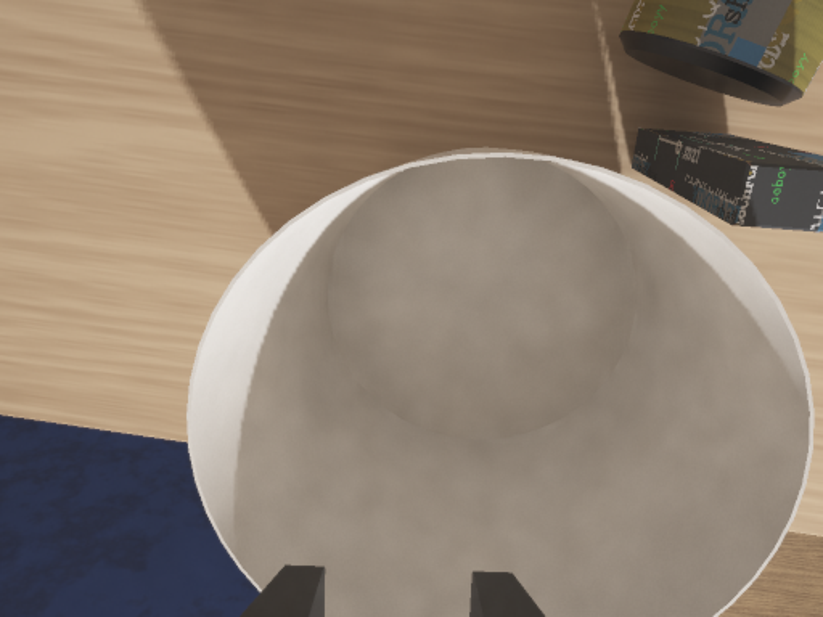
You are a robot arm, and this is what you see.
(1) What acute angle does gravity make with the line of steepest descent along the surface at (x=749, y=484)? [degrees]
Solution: 5°
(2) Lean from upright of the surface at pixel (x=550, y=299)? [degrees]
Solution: 90°
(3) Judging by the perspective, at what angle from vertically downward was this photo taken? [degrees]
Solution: 21°
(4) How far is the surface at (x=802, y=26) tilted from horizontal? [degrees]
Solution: 21°
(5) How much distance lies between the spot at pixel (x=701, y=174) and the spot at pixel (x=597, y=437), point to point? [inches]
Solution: 5.4 in
